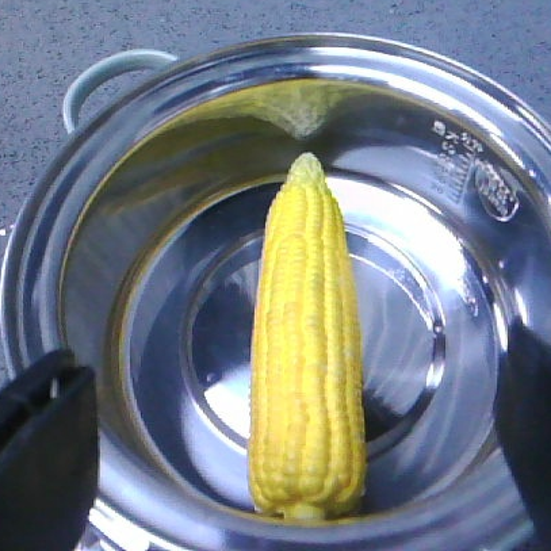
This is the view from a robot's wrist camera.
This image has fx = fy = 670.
How far does the hand have to reach forward to get level with the corn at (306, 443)?
A. 6.3 cm
B. 2.0 cm
C. 3.5 cm
D. 11.1 cm
D
Looking at the image, how far left or right of the fingertips is the corn, in centimetres?
0.6 cm to the right
Which way must you shift to be aligned with the pot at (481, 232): left or right?
A. right
B. left
A
Along the gripper's forward direction, how far do the fingertips have left to the pot?
A. 20.4 cm
B. 12.2 cm
A
